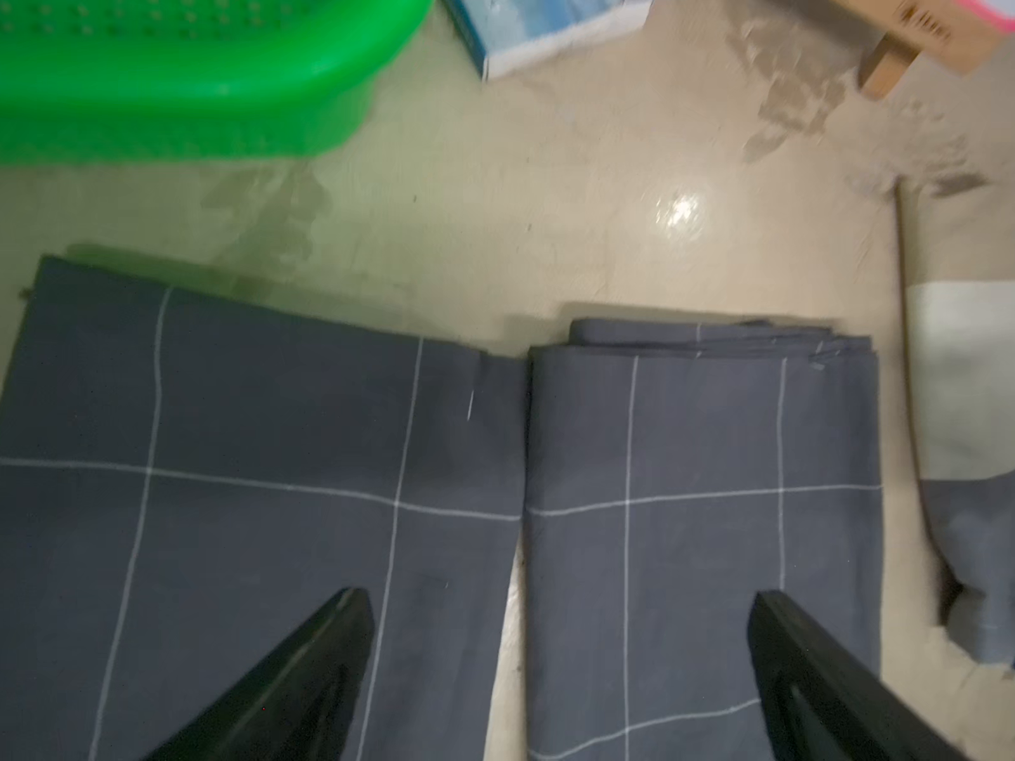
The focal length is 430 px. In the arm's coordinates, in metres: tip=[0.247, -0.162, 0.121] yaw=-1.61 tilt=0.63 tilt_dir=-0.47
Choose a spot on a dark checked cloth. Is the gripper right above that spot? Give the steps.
Dark checked cloth: pixel (240, 461)
Spot straight below the gripper: (507, 516)
Gap right in the picture ≈ -0.099 m
Gap up in the picture ≈ 0.025 m
Picture right, in the arm's axes = (cos(yaw), sin(yaw)) = (cos(-1.61), sin(-1.61)) = (-0.039, -0.999)
Picture up, in the arm's axes = (-sin(yaw), cos(yaw)) = (0.999, -0.039)
Move = gap right · picture right + gap up · picture up = -0.099 · (-0.039, -0.999) + 0.025 · (0.999, -0.039) = (0.029, 0.098) m
Target = tip + move = (0.247, -0.162) + (0.029, 0.098) = (0.276, -0.064) m
Distance to move = √(0.029² + 0.098²) = 0.102 m
Lined up (within 0.02 m)? 0.102 ≥ 0.02, so no
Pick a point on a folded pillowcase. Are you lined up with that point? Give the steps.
Folded pillowcase: pixel (700, 493)
Spot straight below the gripper: (507, 516)
Gap right in the picture ≈ 0.100 m
Gap up in the picture ≈ 0.004 m
Picture right, in the arm's axes = (cos(yaw), sin(yaw)) = (cos(-1.61), sin(-1.61)) = (-0.039, -0.999)
Picture up, in the arm's axes = (-sin(yaw), cos(yaw)) = (0.999, -0.039)
Move = gap right · picture right + gap up · picture up = 0.100 · (-0.039, -0.999) + 0.004 · (0.999, -0.039) = (0.000, -0.100) m
Target = tip + move = (0.247, -0.162) + (0.000, -0.100) = (0.247, -0.262) m
Distance to move = √(0.000² + (-0.100)²) = 0.100 m
Lined up (within 0.02 m)? 0.100 ≥ 0.02, so no
